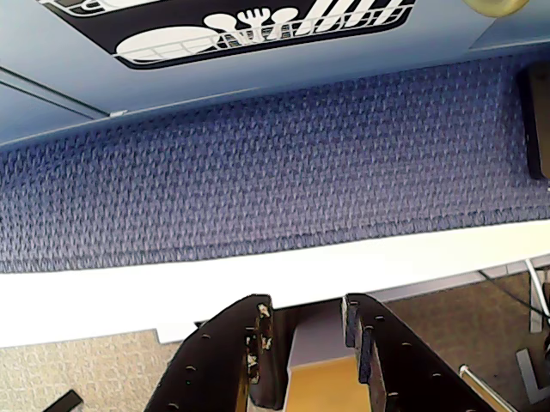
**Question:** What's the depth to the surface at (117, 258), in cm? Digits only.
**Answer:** 36.6

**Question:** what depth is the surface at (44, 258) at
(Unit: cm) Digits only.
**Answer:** 36.4

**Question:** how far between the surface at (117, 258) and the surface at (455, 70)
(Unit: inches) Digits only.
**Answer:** 9.8

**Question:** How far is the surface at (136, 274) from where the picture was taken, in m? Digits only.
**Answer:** 0.392

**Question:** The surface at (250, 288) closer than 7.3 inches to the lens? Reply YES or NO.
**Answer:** NO

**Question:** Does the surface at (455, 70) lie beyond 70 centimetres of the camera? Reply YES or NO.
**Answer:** NO

